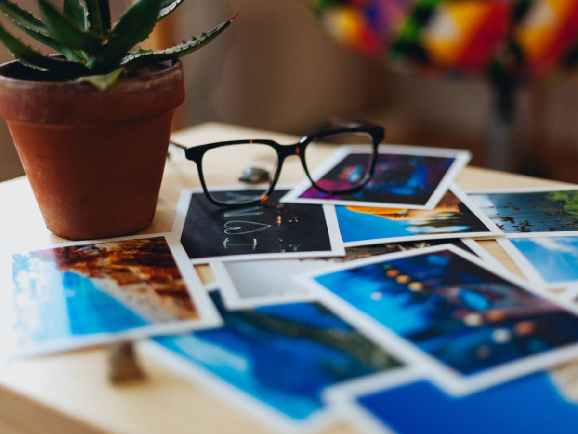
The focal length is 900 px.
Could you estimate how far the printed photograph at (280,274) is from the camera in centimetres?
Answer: 50.6
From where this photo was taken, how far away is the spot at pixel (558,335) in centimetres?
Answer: 44.2
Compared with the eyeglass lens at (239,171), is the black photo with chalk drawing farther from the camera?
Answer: No
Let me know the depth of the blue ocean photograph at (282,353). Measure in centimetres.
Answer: 43.4
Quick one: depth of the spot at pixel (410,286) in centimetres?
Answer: 48.9
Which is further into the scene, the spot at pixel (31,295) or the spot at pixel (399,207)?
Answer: spot at pixel (399,207)
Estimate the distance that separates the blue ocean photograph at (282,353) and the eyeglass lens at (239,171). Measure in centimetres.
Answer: 28.0
